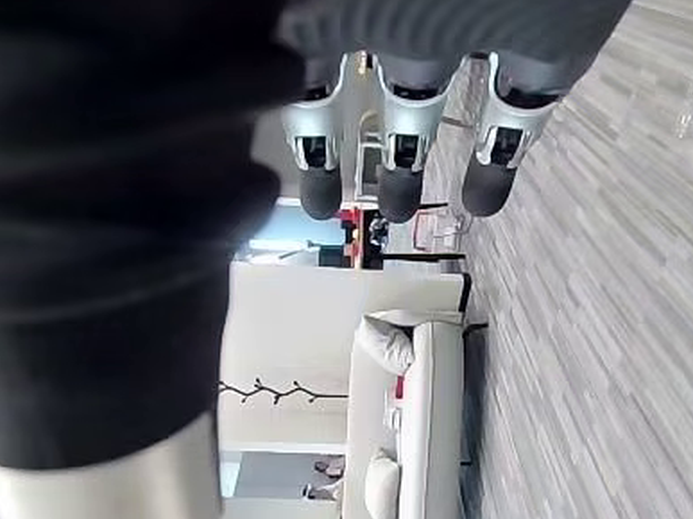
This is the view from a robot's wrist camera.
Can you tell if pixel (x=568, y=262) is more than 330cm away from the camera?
nope
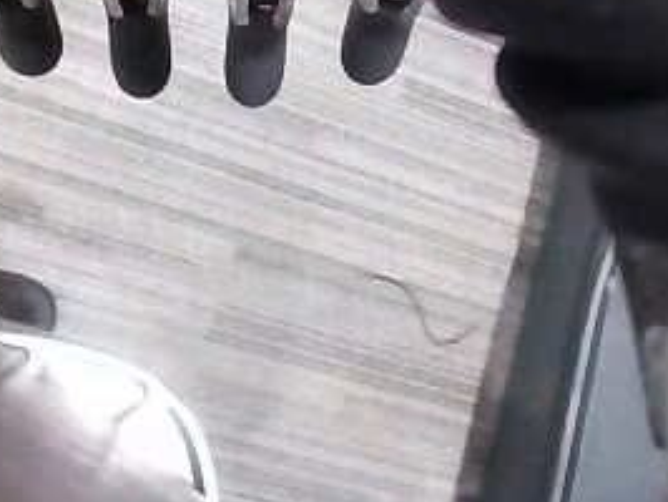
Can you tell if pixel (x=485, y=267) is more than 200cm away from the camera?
nope
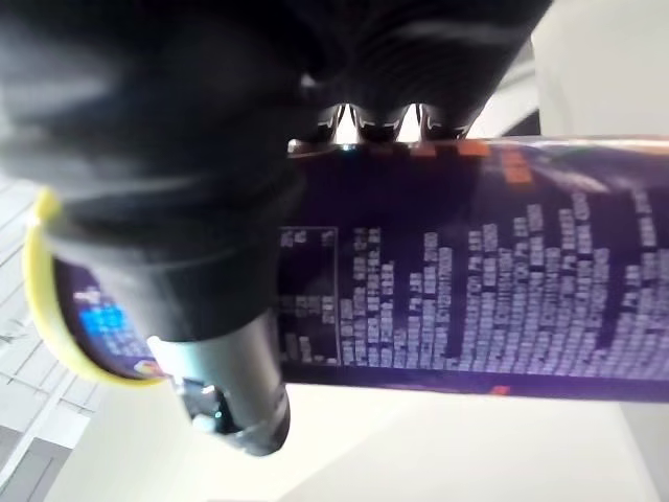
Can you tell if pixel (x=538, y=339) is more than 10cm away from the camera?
nope
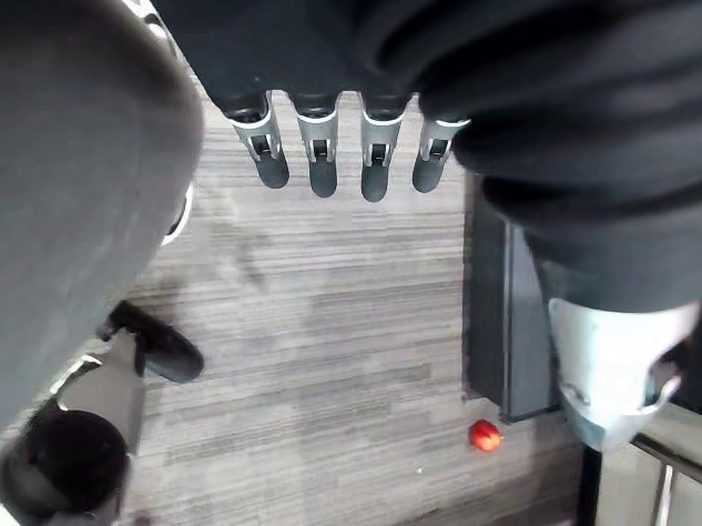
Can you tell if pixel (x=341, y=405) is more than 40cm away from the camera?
yep
